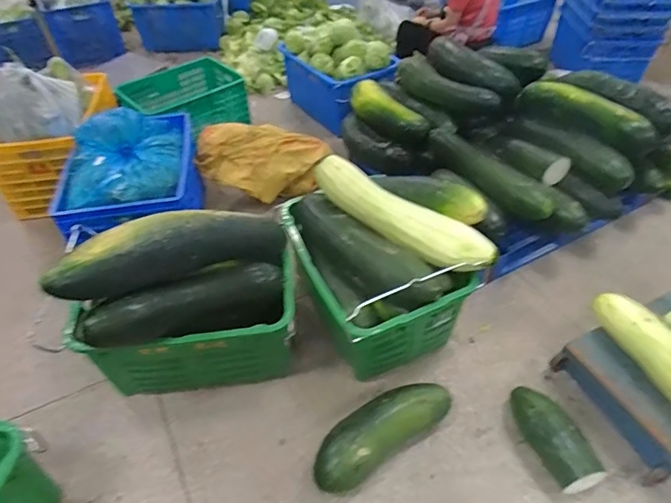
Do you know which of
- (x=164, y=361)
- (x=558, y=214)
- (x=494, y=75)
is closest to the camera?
(x=164, y=361)

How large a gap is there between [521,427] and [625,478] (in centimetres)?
31.3

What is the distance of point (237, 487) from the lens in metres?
1.411

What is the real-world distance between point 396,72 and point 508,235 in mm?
1274

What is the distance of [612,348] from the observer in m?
1.477

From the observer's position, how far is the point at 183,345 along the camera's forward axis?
1.406 meters

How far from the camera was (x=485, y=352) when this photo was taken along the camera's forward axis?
171.3cm

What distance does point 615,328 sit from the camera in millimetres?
1470

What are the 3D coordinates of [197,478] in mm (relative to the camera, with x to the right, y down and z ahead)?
(-423, 699, 1437)

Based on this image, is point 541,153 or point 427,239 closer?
point 427,239

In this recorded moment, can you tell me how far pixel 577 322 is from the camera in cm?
182.0

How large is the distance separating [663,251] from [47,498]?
8.001ft

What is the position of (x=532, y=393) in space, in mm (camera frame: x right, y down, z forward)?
(619, 446, 1468)

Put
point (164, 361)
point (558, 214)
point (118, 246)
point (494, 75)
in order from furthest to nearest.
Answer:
point (494, 75) → point (558, 214) → point (164, 361) → point (118, 246)

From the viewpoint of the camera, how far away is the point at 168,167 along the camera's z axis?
197.5 centimetres

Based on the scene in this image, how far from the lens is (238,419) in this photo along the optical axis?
156.3 cm

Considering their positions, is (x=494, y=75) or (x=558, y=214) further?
(x=494, y=75)

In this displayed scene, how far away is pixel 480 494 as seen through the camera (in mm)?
1362

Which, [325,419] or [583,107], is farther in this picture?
[583,107]

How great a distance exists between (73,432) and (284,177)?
145.7cm

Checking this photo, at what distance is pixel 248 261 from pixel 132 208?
2.017ft

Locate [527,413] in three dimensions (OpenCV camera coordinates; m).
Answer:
(0.587, 0.495, 1.428)

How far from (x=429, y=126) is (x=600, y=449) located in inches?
57.61
